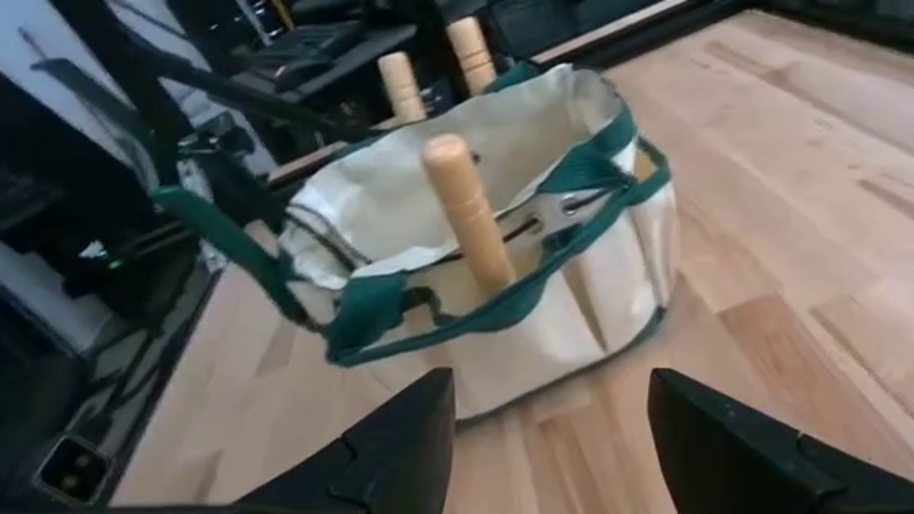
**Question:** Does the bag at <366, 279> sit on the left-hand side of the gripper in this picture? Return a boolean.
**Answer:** True

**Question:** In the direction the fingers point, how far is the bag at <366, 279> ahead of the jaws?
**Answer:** 4.8 in

